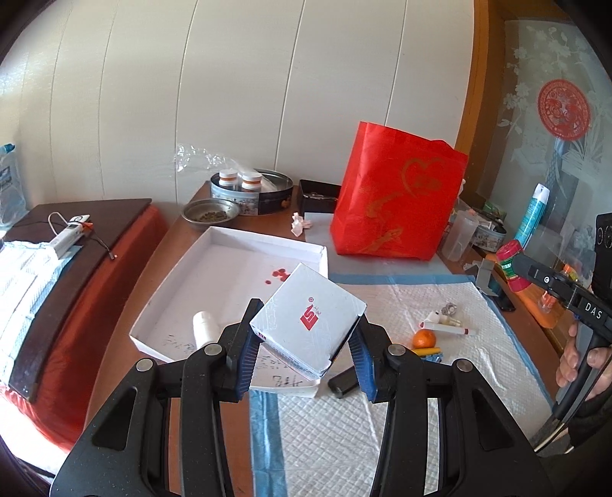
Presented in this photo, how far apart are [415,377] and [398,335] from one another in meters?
0.34

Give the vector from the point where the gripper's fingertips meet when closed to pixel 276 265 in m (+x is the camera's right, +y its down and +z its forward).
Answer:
(-0.052, -0.004, 0.334)

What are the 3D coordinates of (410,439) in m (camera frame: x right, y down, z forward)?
(0.026, 0.046, 0.039)

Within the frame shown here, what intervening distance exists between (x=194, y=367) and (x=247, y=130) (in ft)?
2.75

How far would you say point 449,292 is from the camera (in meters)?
0.47

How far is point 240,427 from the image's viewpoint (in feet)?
0.67

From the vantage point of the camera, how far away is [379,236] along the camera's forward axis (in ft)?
1.62

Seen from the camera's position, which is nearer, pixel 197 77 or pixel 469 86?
pixel 197 77

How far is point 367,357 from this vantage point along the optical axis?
77 millimetres

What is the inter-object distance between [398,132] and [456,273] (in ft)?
1.37

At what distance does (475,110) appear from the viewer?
0.68 m

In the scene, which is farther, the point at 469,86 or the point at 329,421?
the point at 469,86

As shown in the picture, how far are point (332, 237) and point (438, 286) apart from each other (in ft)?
0.96

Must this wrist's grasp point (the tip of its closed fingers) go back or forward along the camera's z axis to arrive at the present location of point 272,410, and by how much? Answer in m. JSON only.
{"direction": "forward", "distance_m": 0.100}

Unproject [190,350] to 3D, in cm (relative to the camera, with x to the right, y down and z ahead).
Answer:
(-15.3, 13.6, 27.4)

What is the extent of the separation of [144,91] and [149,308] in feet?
2.69

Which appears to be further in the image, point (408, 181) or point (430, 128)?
point (430, 128)

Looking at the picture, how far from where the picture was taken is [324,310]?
0.09 metres

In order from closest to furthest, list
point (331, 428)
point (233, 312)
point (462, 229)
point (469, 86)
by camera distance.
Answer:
point (331, 428)
point (233, 312)
point (462, 229)
point (469, 86)

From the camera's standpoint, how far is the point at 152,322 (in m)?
0.28

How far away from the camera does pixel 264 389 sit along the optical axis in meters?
0.23

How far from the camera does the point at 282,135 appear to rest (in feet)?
2.54

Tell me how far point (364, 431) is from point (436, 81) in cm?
113.8

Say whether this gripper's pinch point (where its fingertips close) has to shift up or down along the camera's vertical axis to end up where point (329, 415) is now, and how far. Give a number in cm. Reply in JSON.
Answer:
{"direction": "down", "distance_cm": 16.6}

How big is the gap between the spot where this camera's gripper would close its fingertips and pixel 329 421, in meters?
0.20

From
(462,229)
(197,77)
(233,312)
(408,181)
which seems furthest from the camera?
(197,77)

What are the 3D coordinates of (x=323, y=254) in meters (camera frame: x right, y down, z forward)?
(0.040, 0.008, 0.478)
